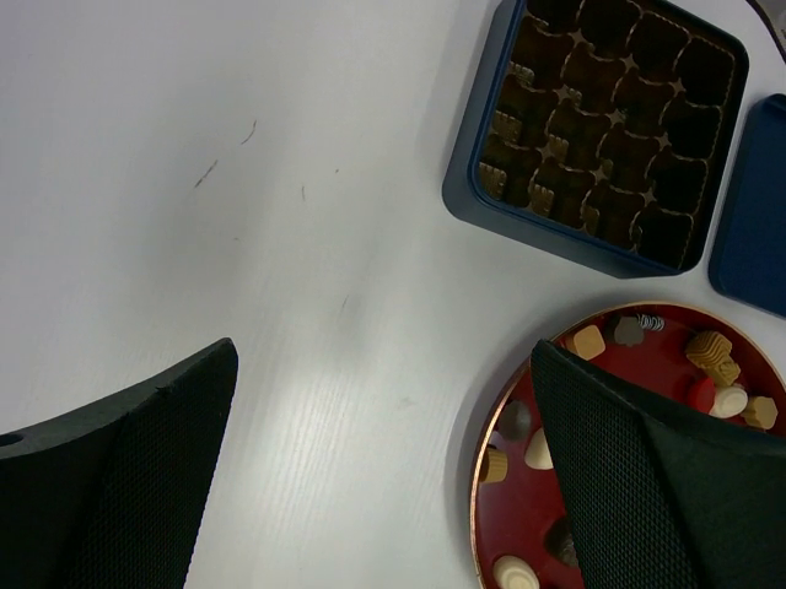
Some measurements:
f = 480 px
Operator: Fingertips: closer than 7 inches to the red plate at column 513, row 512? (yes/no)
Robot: no
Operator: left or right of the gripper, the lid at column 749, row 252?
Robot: right
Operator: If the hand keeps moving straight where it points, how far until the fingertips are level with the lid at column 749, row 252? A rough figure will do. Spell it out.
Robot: eight inches
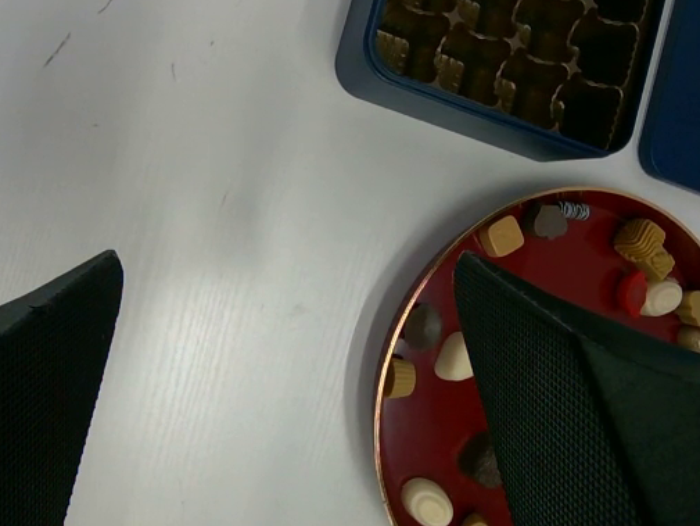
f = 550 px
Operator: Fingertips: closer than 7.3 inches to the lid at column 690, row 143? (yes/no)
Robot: no
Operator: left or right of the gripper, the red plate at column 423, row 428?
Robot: right
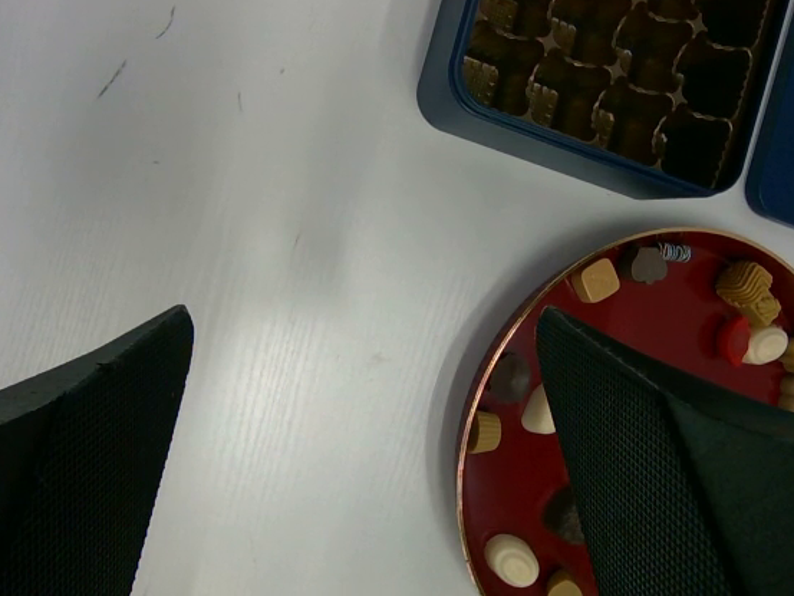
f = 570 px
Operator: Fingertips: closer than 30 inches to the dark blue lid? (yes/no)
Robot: yes
